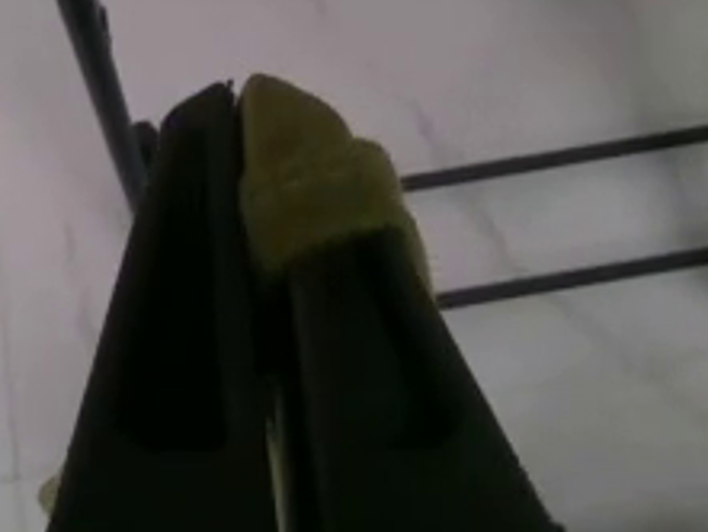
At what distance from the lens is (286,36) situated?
50.49 inches

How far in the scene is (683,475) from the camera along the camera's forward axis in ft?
3.76

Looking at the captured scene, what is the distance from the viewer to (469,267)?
1.20 metres

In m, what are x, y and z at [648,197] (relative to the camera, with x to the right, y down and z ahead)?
(0.321, -0.082, 1.244)

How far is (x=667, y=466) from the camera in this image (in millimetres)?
1145

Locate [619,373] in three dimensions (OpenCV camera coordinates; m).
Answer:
(0.268, 0.107, 1.174)

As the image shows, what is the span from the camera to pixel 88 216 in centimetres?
118.5

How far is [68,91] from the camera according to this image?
4.029 feet

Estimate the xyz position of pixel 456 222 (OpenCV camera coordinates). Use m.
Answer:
(0.109, -0.052, 1.216)

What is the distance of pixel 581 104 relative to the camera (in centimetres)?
127.9

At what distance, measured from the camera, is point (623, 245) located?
4.011 ft

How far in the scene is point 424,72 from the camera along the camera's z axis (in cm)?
128.0
